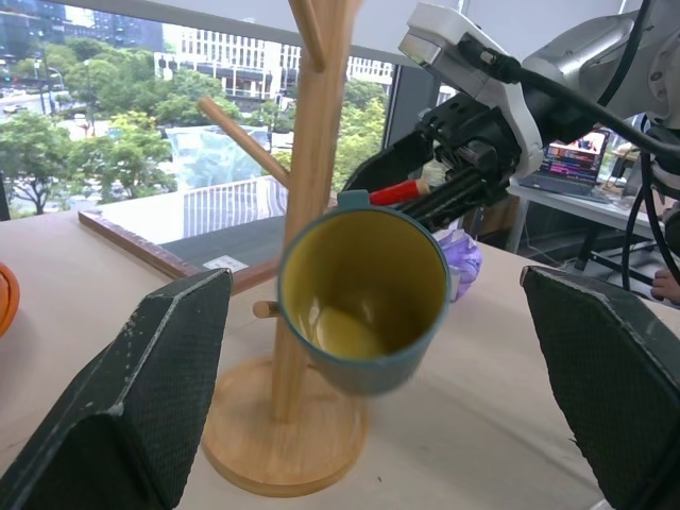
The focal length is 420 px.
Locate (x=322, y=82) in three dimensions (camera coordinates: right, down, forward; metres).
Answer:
(-0.008, -0.081, 0.194)

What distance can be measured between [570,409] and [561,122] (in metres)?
0.21

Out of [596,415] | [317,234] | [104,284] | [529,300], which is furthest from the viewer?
[104,284]

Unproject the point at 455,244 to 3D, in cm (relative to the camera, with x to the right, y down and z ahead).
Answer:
(13.2, -1.4, 48.3)

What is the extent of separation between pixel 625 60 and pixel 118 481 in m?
0.30

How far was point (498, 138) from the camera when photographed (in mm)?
233

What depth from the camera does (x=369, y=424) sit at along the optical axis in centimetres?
29.5

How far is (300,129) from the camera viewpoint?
0.20 metres

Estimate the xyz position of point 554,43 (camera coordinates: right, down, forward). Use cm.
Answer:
(13.9, -14.0, 27.0)

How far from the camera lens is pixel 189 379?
7.5 cm

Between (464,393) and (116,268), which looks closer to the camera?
(464,393)

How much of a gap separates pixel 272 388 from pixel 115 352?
0.23 m

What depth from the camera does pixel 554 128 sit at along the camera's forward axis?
0.800 ft

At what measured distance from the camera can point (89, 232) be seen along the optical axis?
0.53m

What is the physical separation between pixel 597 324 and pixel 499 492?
237 mm

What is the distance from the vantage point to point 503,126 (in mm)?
232

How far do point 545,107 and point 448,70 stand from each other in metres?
0.06

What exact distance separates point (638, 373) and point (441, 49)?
197 mm

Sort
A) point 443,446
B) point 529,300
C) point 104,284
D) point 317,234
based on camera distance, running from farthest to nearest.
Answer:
point 104,284
point 443,446
point 317,234
point 529,300

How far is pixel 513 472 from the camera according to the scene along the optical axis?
0.27 meters

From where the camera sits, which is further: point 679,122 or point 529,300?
point 679,122

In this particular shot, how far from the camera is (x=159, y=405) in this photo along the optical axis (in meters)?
0.06

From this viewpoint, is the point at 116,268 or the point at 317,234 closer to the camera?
the point at 317,234
